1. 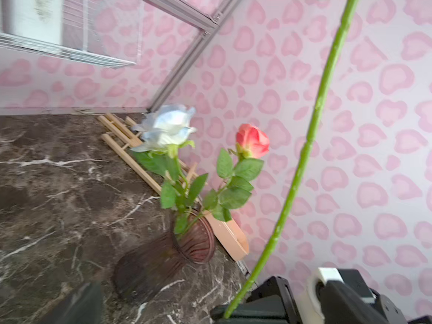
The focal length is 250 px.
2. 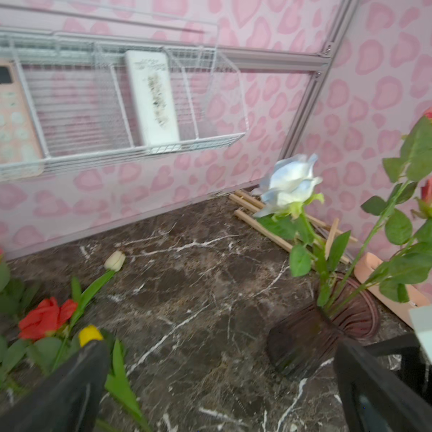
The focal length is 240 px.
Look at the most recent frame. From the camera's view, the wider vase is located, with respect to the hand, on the right.
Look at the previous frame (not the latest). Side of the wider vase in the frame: left.
